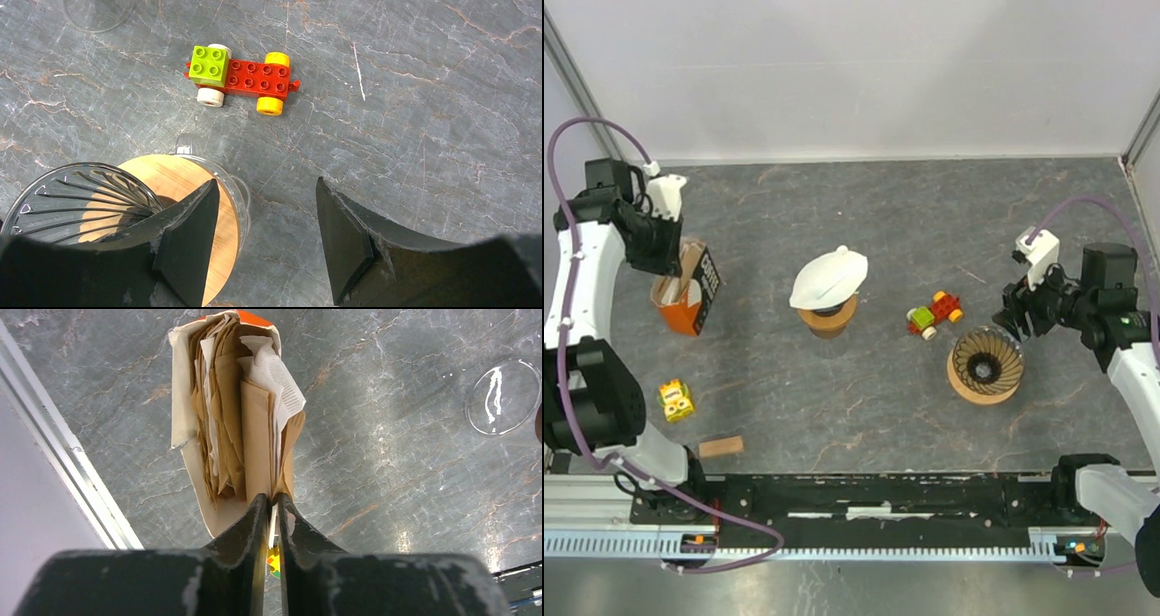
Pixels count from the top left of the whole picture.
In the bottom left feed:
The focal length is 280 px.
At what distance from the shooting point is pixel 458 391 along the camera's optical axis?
292mm

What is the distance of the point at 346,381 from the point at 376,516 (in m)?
0.169

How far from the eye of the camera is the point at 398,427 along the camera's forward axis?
0.993 ft

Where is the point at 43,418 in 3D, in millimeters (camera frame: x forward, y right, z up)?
(292, -248, 48)

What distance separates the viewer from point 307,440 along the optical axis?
0.997 ft

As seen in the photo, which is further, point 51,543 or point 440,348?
point 51,543

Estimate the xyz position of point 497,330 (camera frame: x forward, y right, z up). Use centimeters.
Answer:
(27.2, 22.1, 13.1)

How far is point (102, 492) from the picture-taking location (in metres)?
0.318

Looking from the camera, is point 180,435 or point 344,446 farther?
point 344,446

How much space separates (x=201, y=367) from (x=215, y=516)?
0.098 meters

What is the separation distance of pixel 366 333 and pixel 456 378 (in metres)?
0.109

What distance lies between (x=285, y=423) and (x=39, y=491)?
0.343 m

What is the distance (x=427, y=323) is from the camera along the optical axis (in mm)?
267

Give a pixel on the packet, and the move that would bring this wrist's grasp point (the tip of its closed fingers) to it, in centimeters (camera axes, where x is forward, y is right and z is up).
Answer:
[192, 411], offset (2.4, -5.0, 5.1)

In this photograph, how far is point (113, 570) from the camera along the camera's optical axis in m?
0.033

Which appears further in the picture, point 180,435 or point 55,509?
point 55,509

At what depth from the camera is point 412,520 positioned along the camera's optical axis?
0.346m

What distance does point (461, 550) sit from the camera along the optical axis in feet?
1.205
